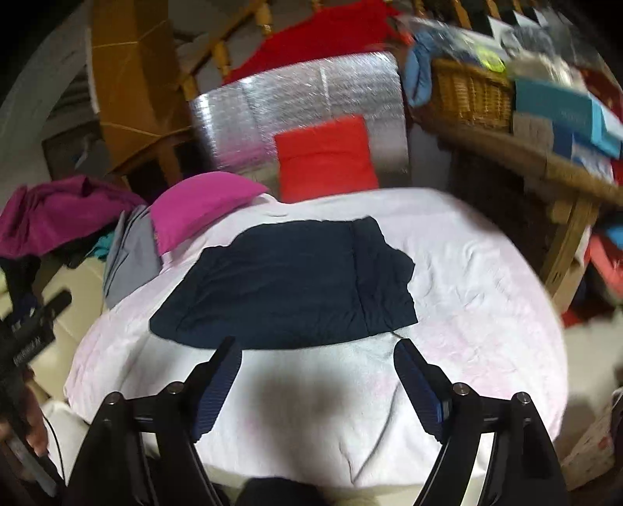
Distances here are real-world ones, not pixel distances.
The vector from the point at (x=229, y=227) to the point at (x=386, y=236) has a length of 476 mm.
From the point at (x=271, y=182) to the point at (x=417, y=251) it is 857 mm.
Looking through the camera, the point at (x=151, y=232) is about 713 mm away.
